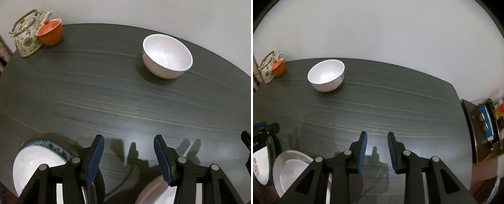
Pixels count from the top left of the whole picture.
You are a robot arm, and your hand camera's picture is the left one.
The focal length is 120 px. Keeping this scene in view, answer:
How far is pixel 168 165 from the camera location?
0.071 m

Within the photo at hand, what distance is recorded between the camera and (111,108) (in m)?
0.218

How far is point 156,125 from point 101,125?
0.102 metres

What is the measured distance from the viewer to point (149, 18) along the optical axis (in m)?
0.296

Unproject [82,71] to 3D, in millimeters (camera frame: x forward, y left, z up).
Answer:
(248, 97, 70)

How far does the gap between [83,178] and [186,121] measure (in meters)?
0.219

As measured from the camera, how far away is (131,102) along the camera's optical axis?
0.225m

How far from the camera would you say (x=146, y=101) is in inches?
8.99

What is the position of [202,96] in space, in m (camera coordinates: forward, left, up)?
(0.243, -0.185, 0.015)

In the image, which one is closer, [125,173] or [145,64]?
[125,173]

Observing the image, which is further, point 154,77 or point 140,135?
point 154,77

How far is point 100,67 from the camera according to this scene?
0.253 metres

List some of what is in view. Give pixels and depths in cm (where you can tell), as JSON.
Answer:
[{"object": "patterned ceramic teapot", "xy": [26, 35]}, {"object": "dark grey wood-grain table", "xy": [111, 99], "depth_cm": 22.6}, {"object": "lidded orange pot", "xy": [50, 32], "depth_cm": 22.4}]

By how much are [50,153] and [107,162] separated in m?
0.097

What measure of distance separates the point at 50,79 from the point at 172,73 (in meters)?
0.266

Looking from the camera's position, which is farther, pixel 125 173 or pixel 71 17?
pixel 71 17

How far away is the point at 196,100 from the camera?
0.238 metres

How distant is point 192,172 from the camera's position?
0.194 feet
